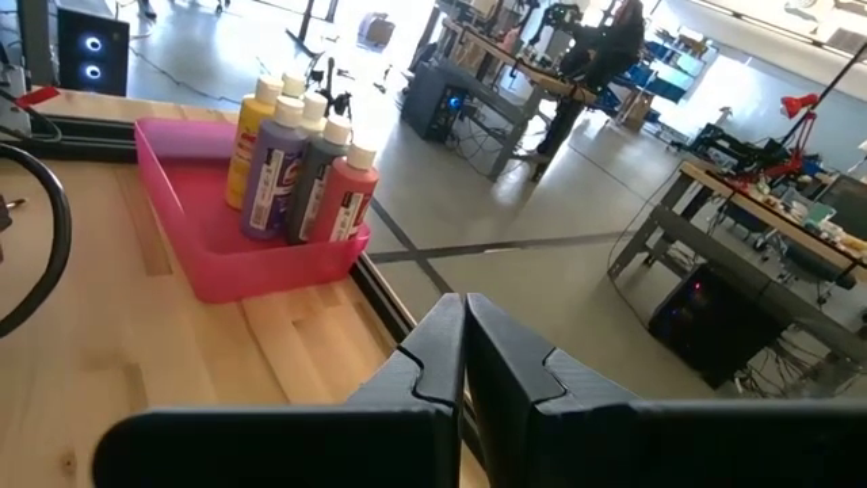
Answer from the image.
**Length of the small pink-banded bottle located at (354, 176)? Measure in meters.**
roughly 0.104 meters

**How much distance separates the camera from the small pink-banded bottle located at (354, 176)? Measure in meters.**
roughly 0.439 meters

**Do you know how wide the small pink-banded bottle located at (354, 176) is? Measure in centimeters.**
roughly 4.7 centimeters

